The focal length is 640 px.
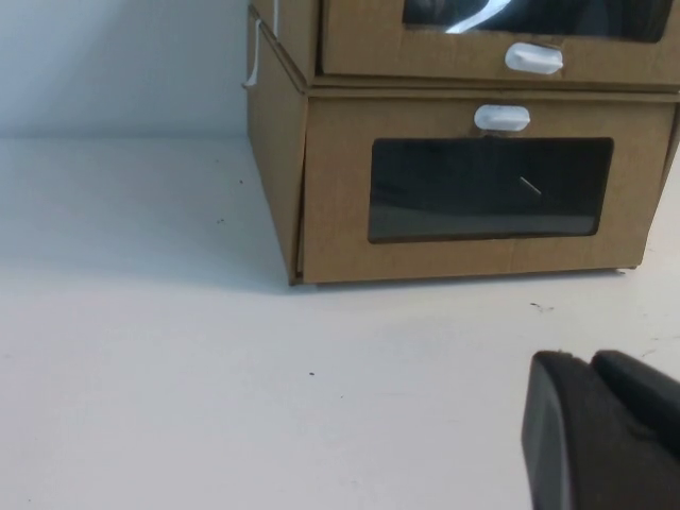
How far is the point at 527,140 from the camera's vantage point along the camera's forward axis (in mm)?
454

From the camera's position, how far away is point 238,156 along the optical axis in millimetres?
698

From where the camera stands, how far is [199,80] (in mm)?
720

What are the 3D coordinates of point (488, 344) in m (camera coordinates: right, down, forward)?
(0.101, 0.055, 0.427)

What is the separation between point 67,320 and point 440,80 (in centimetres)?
28.4

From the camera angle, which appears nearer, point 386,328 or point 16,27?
point 386,328

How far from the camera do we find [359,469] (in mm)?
326

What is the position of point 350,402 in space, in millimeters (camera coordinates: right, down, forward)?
(8, 80, 368)

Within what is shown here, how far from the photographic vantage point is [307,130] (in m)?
0.420

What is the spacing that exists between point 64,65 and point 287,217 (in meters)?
0.371

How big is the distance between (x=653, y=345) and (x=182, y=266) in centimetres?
33.7

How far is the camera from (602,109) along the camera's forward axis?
44.8 centimetres

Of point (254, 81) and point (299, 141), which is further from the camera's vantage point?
point (254, 81)

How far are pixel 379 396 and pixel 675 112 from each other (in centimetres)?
29.4

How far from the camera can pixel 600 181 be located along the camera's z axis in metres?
0.477

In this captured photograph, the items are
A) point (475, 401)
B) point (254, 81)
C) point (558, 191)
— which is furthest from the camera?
point (254, 81)

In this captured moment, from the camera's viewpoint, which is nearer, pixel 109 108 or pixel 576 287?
pixel 576 287

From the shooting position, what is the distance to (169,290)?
18.01 inches

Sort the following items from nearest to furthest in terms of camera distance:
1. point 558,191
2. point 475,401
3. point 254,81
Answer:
point 475,401, point 558,191, point 254,81

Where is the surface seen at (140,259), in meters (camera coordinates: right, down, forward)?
(-0.148, -0.001, 0.494)

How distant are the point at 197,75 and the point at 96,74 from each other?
0.105 metres

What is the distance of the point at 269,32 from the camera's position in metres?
0.556

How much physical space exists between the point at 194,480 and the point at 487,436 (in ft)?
0.509
